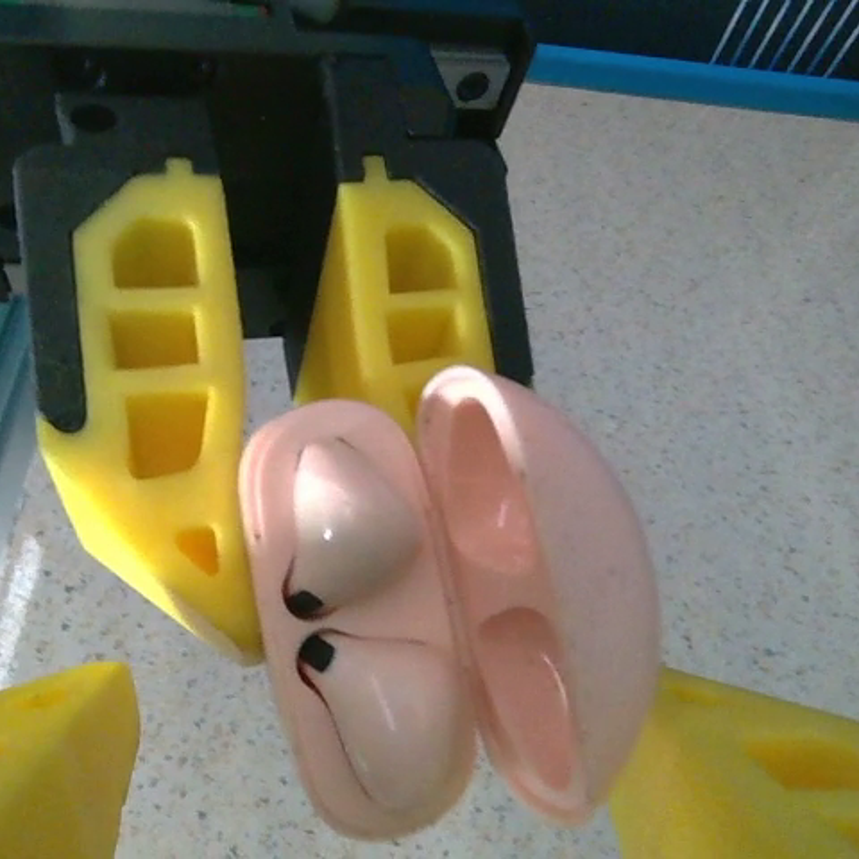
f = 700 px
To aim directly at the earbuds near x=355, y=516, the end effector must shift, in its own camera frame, up.
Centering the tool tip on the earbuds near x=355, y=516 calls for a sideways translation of 1 millimetre left.
